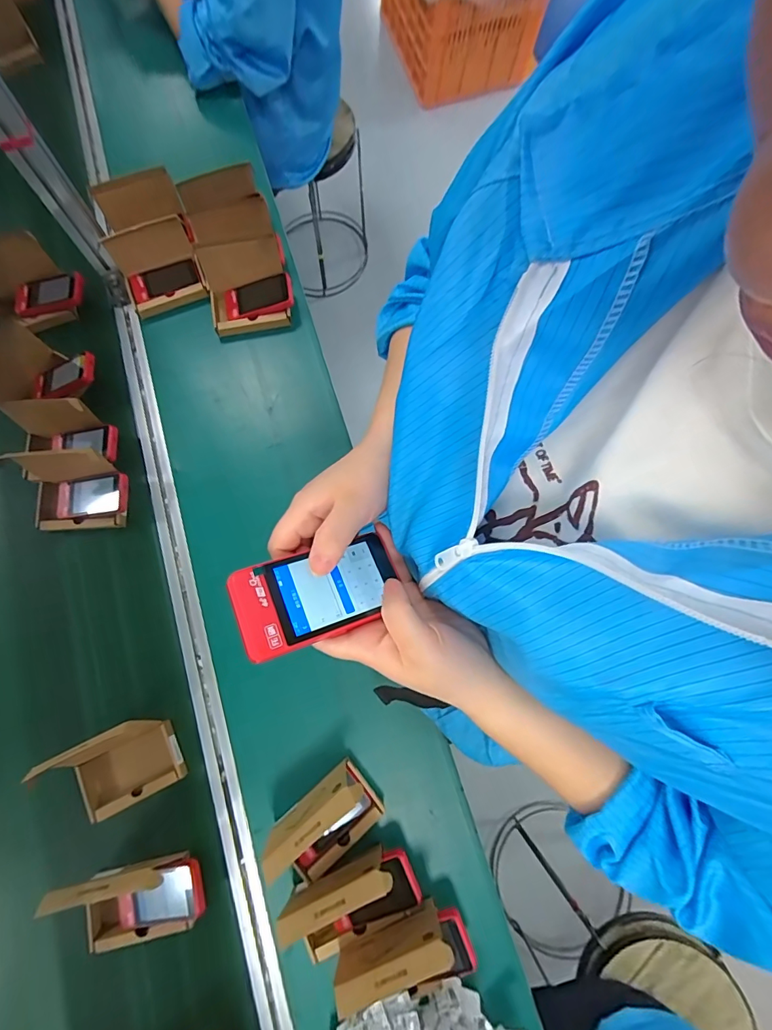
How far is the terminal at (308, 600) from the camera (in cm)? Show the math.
Edge pixels: (236, 620), (395, 573)
Physical size ≈ 11.9 cm
Apparent size = sqrt((395 - 236)^2 + (620 - 573)^2) = 166 px
Focal length ≈ 440 px
Depth = focal length * physical size / apparent size = 440 * 11.9 / 166 = 31.5 cm
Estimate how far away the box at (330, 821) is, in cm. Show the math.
Edge pixels: (265, 882), (370, 784)
Physical size ≈ 18.1 cm
Apparent size = sqrt((370 - 265)^2 + (882 - 784)^2) = 144 px
Depth = focal length * physical size / apparent size = 440 * 18.1 / 144 = 55.3 cm
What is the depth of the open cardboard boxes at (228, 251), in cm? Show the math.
Edge pixels: (214, 170), (262, 332)
Physical size ≈ 29.9 cm
Apparent size = sqrt((262 - 214)^2 + (332 - 170)^2) = 169 px
Depth = focal length * physical size / apparent size = 440 * 29.9 / 169 = 77.8 cm
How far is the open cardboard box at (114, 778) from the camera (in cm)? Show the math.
Edge pixels: (29, 783), (155, 720)
Physical size ≈ 19.1 cm
Apparent size = sqrt((155 - 29)^2 + (783 - 720)^2) = 141 px
Depth = focal length * physical size / apparent size = 440 * 19.1 / 141 = 59.6 cm
